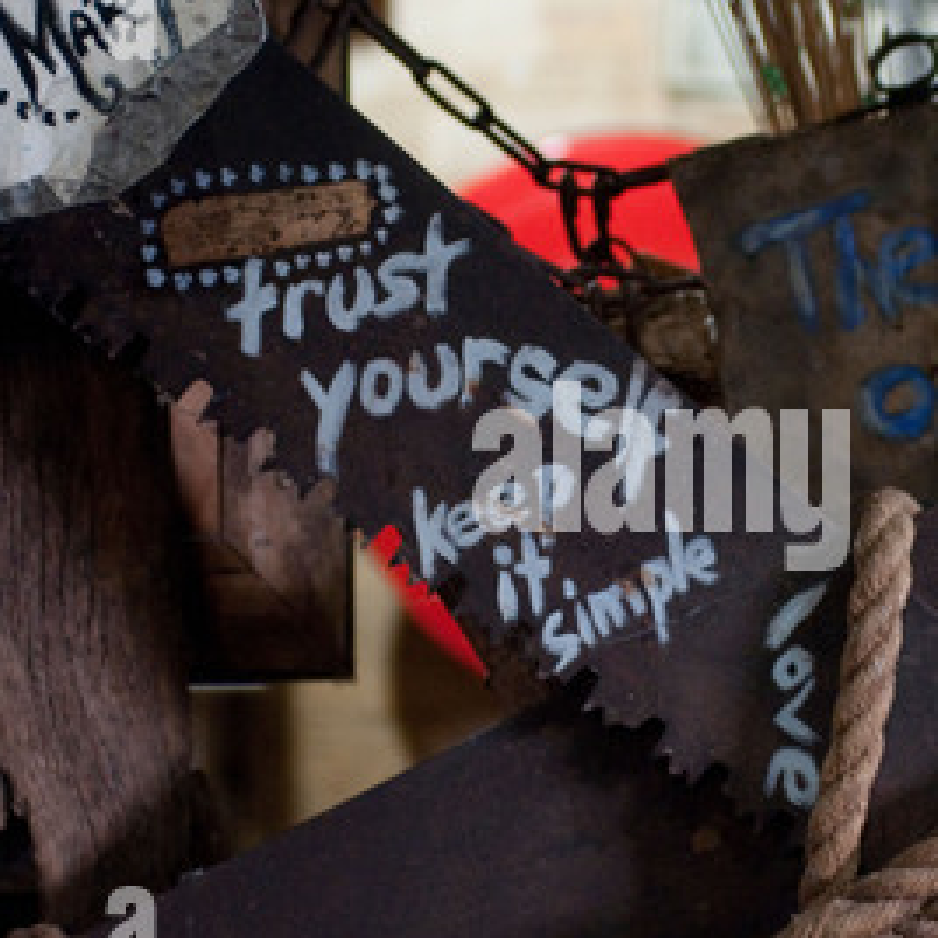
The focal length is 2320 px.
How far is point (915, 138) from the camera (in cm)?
99.8
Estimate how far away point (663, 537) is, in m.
0.835
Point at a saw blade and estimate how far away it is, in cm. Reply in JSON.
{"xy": [411, 393], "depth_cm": 83.9}
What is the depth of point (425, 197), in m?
0.843
